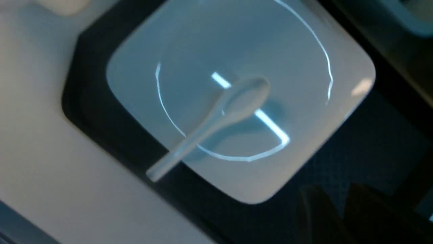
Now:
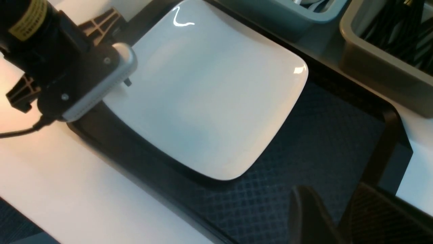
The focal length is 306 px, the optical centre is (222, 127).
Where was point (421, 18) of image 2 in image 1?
out of view
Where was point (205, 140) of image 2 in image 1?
[230, 146]
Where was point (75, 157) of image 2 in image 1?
[75, 150]
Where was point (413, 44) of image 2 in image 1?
out of view
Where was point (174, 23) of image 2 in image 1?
out of view
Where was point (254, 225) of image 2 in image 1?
out of view
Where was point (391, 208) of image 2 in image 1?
on the gripper
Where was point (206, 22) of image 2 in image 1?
out of view
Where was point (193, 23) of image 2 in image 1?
out of view
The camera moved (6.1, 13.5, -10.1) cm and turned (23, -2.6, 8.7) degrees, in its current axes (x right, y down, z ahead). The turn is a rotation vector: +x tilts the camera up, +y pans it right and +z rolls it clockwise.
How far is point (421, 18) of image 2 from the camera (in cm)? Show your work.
Same point in image 1: out of view, so can't triangulate
Depth ≈ 55.8 cm
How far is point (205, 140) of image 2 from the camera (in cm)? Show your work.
Same point in image 1: (230, 146)
Lens distortion: small
Without the rotation = (230, 146) rotated by (-23, 2.6, -8.7) degrees = (259, 277)
Disparity in y = 277 - 140 = 137 px
Pixels from centre = 277 - 127 = 150 px
Depth = (focal length · move down - pixels from centre · move ahead) / disparity = (306 · 13.5 - 150 · (-10.1)) / 137 = (4131 - (-1515)) / 137 = 5646 / 137 = 41.2 cm
